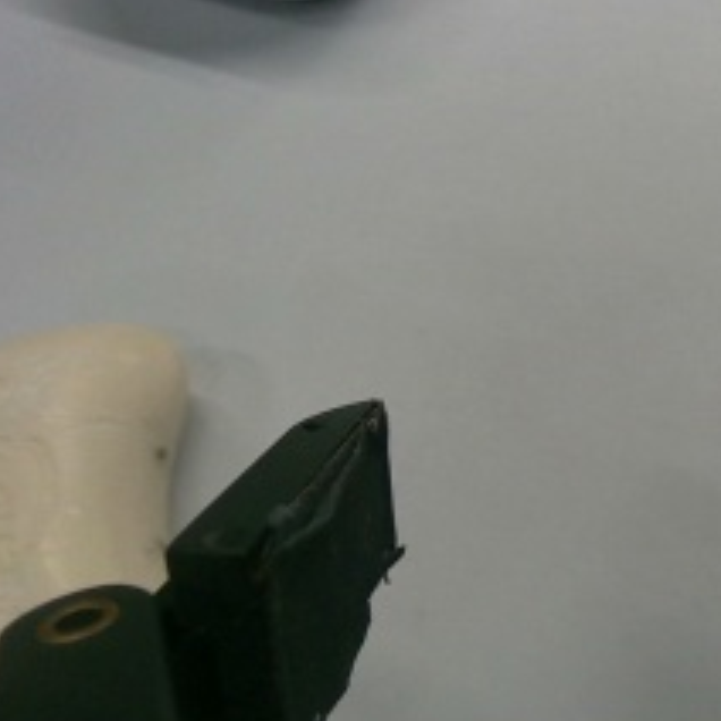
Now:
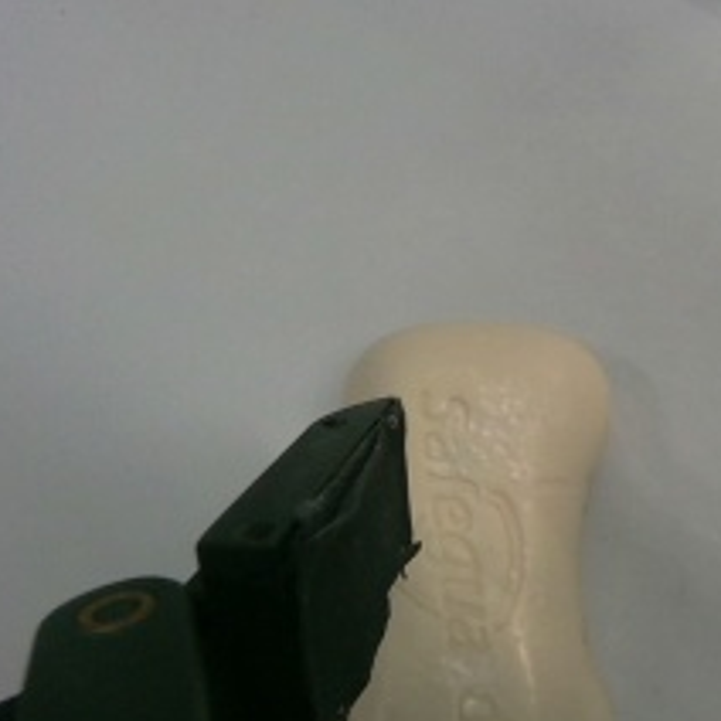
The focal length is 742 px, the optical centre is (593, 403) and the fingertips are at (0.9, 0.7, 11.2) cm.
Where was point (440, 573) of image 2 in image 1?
out of view
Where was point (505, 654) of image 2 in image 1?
[34, 569]
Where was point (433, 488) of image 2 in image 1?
out of view
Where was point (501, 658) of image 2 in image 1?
[30, 572]
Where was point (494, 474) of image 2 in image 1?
[27, 425]
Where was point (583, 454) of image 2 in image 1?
[137, 399]
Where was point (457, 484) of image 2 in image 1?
out of view
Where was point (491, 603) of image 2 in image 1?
[21, 530]
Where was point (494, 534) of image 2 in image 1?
[26, 473]
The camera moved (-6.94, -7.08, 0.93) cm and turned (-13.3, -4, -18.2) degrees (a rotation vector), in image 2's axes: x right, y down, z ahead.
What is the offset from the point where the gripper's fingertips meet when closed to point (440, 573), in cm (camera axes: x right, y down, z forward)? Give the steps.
Match in image 1: out of view, so can't triangulate
Estimated depth ≈ 12.1 cm
Right of the camera = (x − centre x) × depth / focal length = (440 − 593) × 12.1 / 742 = -2.5 cm
Down from the camera = (y − centre y) × depth / focal length = (573 − 403) × 12.1 / 742 = 2.8 cm
Offset = (right, down, depth) − fingertips = (-2.5, 2.8, 12.1) − (0.9, 0.7, 11.2) = (-3.4, 2.1, 0.9) cm
Is that point where the fingertips would close? no
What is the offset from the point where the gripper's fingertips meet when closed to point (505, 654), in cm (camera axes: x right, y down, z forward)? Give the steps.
Match in image 1: (34, 569)
Lens distortion: small
Corrected for the turn = (34, 569) rotated by (13.3, 4, 18.2) degrees = (114, 228)
Shift in y = 228 − 654 = -426 px
Pixels from centre = 228 − 403 = -175 px
Depth = (focal length × move down − pixels from centre × move ahead) / shift = (742 × (-7.08) − (-175) × 0.93) / (-426) = (-5253.36 − (-162.75)) / (-426) = -5090.61 / (-426) = 11.9 cm
Right of the camera = (x − centre x) × depth / focal length = (505 − 593) × 11.9 / 742 = -1.4 cm
Down from the camera = (y − centre y) × depth / focal length = (654 − 403) × 11.9 / 742 = 4.0 cm
Offset = (right, down, depth) − fingertips = (-1.4, 4.0, 11.9) − (0.9, 0.7, 11.2) = (-2.3, 3.3, 0.7) cm
Is that point where the fingertips would close? no
